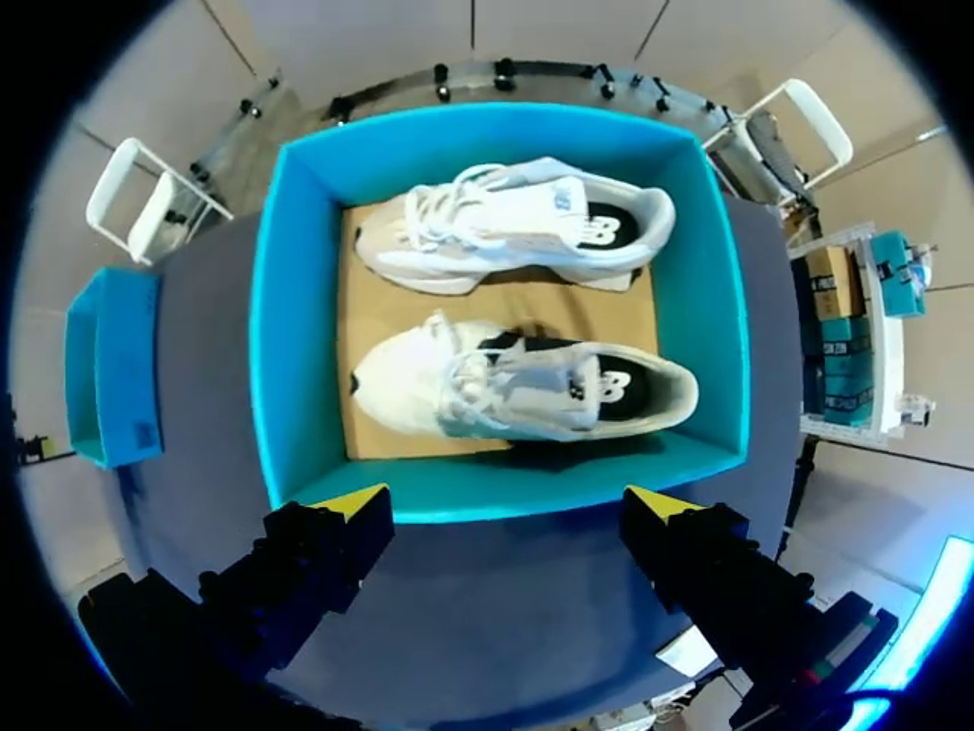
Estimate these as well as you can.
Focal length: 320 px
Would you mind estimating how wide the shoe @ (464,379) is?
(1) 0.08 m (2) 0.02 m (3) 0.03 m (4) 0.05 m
(1) 0.08 m
